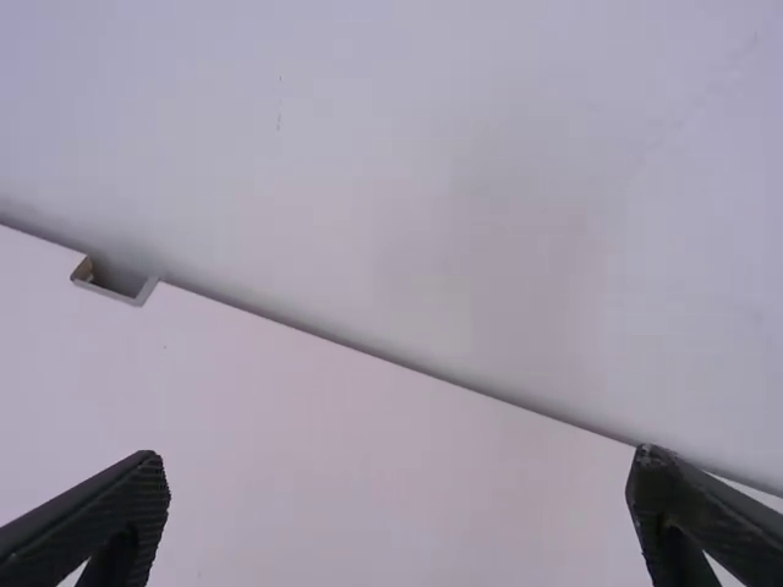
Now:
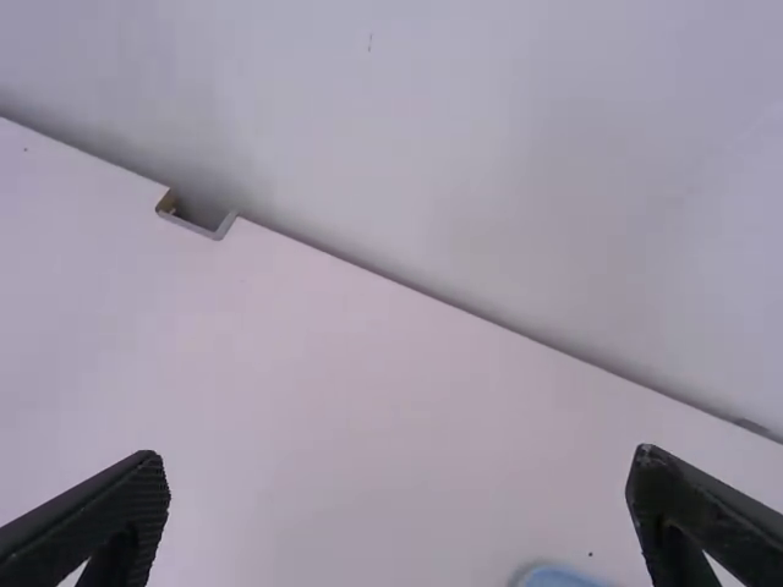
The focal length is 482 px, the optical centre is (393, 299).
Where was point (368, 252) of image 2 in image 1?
[295, 310]
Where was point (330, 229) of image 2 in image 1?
[255, 290]
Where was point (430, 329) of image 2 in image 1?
[359, 384]
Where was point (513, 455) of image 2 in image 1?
[446, 504]
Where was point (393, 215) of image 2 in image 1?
[315, 275]
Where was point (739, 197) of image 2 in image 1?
[622, 250]
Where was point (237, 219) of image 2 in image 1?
[159, 284]
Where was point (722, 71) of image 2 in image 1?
[590, 145]
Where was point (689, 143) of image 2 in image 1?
[573, 205]
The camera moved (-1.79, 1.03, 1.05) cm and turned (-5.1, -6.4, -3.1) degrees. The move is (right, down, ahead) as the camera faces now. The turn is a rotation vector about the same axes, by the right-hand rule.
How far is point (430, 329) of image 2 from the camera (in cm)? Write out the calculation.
Match in image 1: (359, 384)
Lens distortion: small
Without the rotation = (359, 384) rotated by (5.1, 6.4, 3.1) degrees = (410, 340)
Shift in x = 410 - 430 = -20 px
Pixels from centre = 410 - 393 = 17 px
Depth = (focal length * move right - pixels from centre * move ahead) / shift = (482 * (-1.79) - 17 * 1.05) / (-20) = (-862.78 - 17.85) / (-20) = -880.63 / (-20) = 44.0 cm
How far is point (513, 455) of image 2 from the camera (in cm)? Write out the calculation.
Match in image 1: (446, 504)
Lens distortion: small
Without the rotation = (446, 504) rotated by (5.1, 6.4, 3.1) degrees = (489, 462)
Shift in x = 489 - 513 = -24 px
Pixels from centre = 489 - 393 = 96 px
Depth = (focal length * move right - pixels from centre * move ahead) / shift = (482 * (-1.79) - 96 * 1.05) / (-24) = (-862.78 - 100.8) / (-24) = -963.58 / (-24) = 40.1 cm
